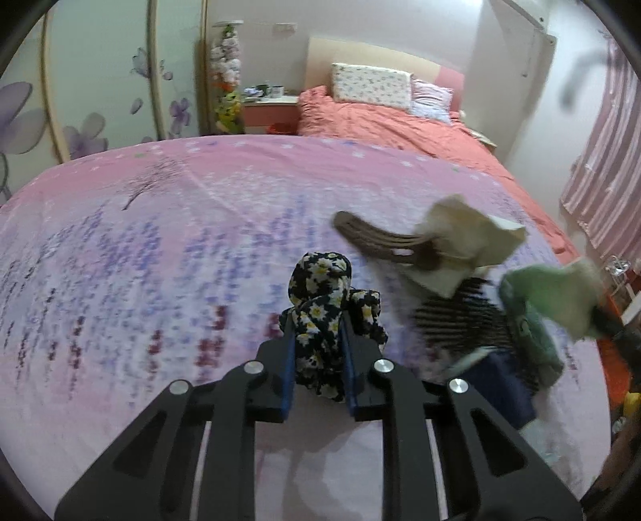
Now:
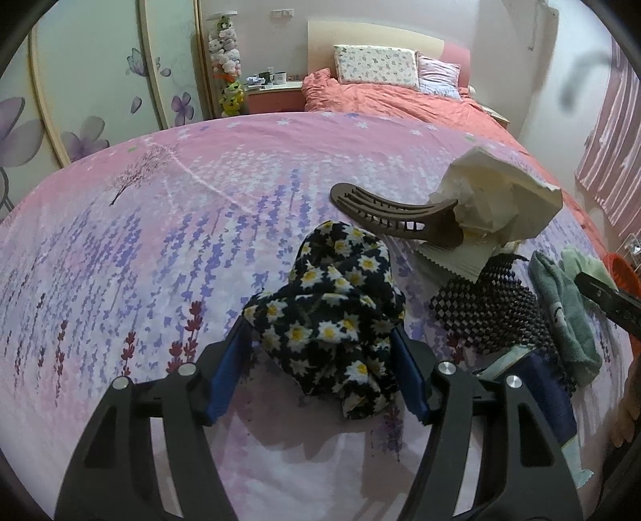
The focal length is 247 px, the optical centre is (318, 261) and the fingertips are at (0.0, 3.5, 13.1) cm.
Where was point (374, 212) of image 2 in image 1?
[368, 239]
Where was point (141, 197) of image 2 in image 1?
[157, 206]
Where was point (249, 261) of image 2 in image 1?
[266, 273]
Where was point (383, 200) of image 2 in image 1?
[376, 229]
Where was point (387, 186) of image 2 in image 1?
[380, 216]
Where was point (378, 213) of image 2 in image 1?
[372, 240]
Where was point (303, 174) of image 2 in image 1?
[308, 199]
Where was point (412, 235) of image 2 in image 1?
[400, 259]
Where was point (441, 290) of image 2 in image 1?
[422, 304]
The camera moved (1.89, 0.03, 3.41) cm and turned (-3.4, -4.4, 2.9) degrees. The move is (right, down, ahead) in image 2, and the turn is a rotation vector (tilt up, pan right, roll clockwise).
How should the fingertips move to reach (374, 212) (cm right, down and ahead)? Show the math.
Same point in image 1: (368, 239)
Lens distortion: too large to triangulate
Estimated depth ~ 16.5 cm
Right of the camera ~ 3.9 cm
Down from the camera ~ -3.4 cm
Offset = (right, down, depth) - fingertips = (3.9, -3.4, 16.5) - (0.0, 3.5, 13.1) = (3.9, -6.9, 3.4) cm
Between the fingers? no
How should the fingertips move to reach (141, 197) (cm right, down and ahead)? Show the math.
Same point in image 1: (157, 206)
Lens distortion: too large to triangulate
Estimated depth ~ 20.0 cm
Right of the camera ~ -18.3 cm
Down from the camera ~ -6.6 cm
Offset = (right, down, depth) - fingertips = (-18.3, -6.6, 20.0) - (0.0, 3.5, 13.1) = (-18.3, -10.1, 6.9) cm
Between the fingers? no
